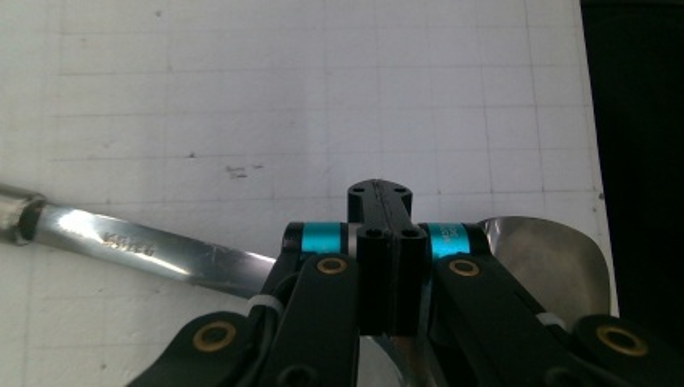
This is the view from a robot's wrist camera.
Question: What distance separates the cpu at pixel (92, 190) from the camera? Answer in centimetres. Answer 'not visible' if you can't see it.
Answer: not visible

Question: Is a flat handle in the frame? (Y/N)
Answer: Y

